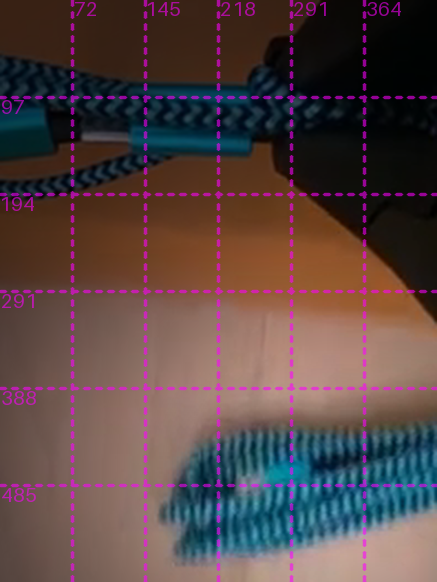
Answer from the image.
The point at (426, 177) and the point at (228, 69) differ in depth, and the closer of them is the point at (426, 177).
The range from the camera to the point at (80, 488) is 17.4cm.
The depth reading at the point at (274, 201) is 16.2cm.
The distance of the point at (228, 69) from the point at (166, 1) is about 2.2cm.
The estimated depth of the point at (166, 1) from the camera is 15.8cm.
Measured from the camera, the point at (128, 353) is 16.9cm away.
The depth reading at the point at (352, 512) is 16.2cm.
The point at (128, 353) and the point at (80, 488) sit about 3.4cm from each other.
